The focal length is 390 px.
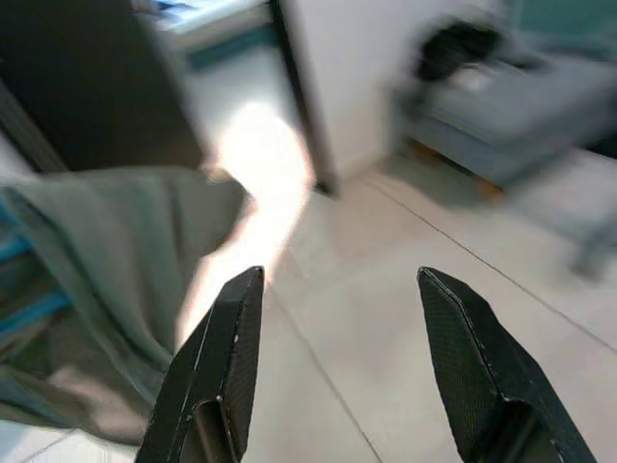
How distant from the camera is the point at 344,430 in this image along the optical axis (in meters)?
0.81

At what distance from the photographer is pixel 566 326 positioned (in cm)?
83.4

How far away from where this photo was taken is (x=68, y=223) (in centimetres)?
19.9

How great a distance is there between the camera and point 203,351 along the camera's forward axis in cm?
7.6

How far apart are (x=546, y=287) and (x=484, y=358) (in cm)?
98.3

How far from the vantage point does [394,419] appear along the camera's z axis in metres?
0.81

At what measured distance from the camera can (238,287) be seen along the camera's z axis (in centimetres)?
9.4

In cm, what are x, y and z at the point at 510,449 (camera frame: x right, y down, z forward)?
(3.6, 4.0, 7.0)

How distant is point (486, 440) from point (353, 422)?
33.02 inches

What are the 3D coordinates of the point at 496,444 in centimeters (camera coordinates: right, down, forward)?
(3.5, 4.1, 7.2)

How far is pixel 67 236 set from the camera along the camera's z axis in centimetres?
19.8

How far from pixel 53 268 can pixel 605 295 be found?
103.6 cm

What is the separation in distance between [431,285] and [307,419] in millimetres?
850

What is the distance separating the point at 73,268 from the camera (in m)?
0.20

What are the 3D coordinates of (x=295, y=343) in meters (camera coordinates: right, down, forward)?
(-0.035, 0.298, 0.968)

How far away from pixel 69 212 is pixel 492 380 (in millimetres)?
206

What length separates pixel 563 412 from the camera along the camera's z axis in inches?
2.55
